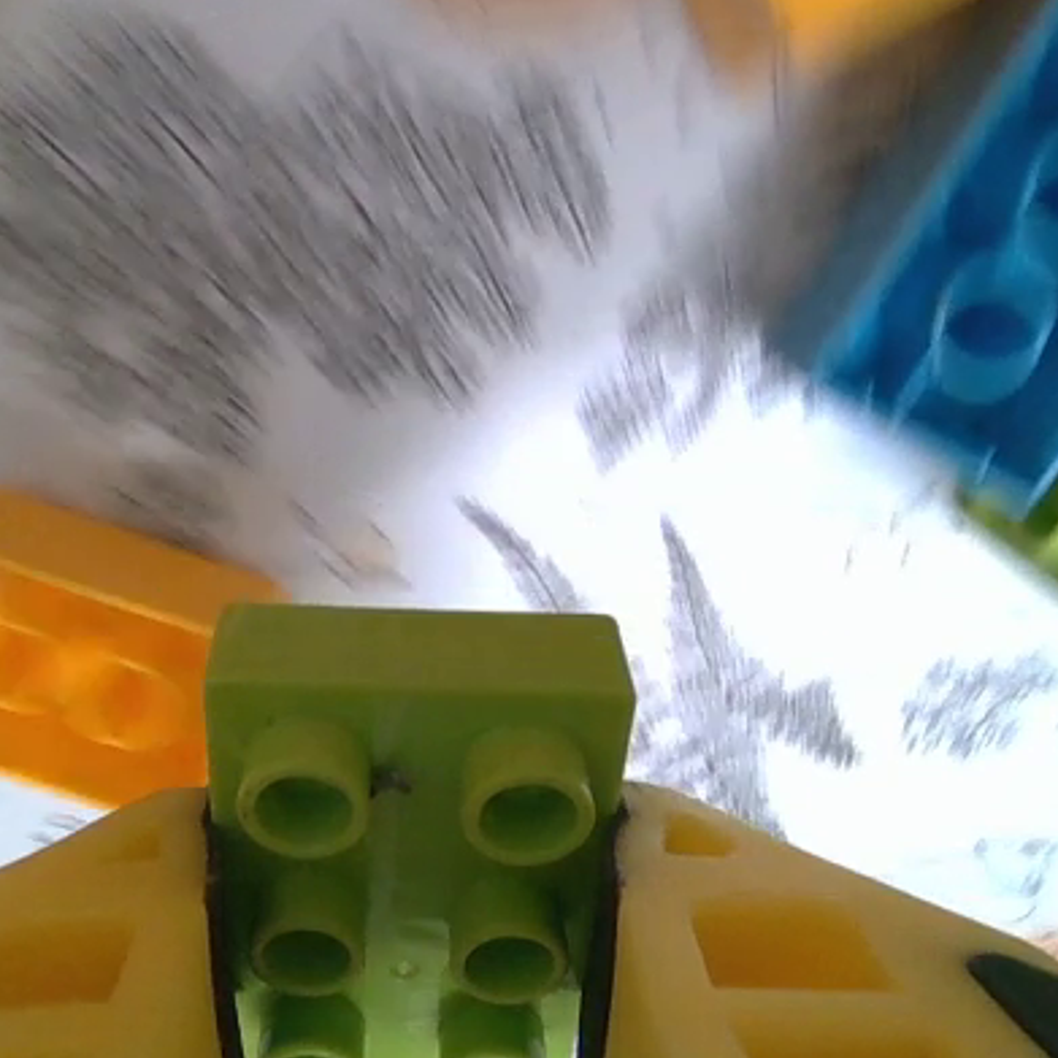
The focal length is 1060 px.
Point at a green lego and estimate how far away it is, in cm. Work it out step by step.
Location: (418, 767)
Edges: (217, 859), (602, 859)
Span in the image = 602 - 217 = 385 px
Actual span ≈ 3.0 cm
Depth = focal length · actual span / span in the image = 1060 · 3.0 / 385 = 8.3 cm
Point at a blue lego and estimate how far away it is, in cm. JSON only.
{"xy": [1018, 258], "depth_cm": 11.6}
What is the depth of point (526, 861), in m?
0.079
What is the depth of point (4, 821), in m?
0.170
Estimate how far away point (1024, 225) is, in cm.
11.5
